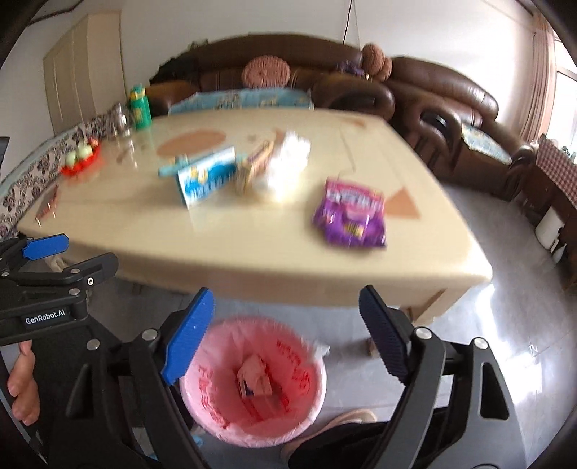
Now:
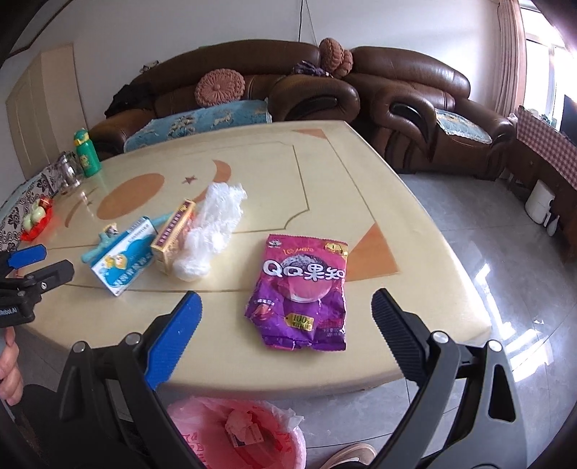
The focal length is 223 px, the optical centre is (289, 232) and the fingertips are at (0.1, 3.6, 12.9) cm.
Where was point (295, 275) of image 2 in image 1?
[350, 202]
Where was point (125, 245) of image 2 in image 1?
[210, 162]
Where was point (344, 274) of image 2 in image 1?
[383, 209]
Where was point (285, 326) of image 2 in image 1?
[343, 230]
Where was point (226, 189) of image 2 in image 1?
[297, 139]
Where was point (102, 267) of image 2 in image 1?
[186, 178]
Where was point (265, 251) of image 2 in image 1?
[326, 187]
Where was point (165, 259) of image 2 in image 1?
[248, 177]
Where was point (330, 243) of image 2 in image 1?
[373, 189]
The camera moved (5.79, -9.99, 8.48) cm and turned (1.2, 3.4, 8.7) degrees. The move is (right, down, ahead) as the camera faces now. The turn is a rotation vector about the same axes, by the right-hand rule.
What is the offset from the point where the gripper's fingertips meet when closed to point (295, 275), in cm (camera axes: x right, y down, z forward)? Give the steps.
In image 1: (350, 202)
Lens distortion: small
Without the rotation = (350, 202) rotated by (-1.2, -3.4, -8.7) degrees = (331, 199)
Parallax in y = 199 − 275 = -76 px
Pixels from centre = 199 − 232 = -33 px
Depth = (focal length × move down − pixels from centre × move ahead) / parallax = (223 × (-9.99) − (-33) × 8.48) / (-76) = (-2227.77 − (-279.84)) / (-76) = -1947.93 / (-76) = 25.6 cm
Right of the camera = (x − centre x) × depth / focal length = (295 − 289) × 25.6 / 223 = 0.7 cm
Down from the camera = (y − centre y) × depth / focal length = (275 − 232) × 25.6 / 223 = 4.9 cm
Offset = (right, down, depth) − fingertips = (0.7, 4.9, 25.6) − (0.1, 3.6, 12.9) = (0.6, 1.3, 12.7) cm
Between the fingers? no
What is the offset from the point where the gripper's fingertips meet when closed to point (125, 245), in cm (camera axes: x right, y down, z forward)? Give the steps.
In image 1: (210, 162)
Lens distortion: too large to triangulate
Depth by eye ≈ 23.9 cm
Right of the camera ≈ -22.0 cm
Down from the camera ≈ 1.8 cm
Offset = (right, down, depth) − fingertips = (-22.0, 1.8, 23.9) − (0.1, 3.6, 12.9) = (-22.1, -1.8, 11.0) cm
Between the fingers? no
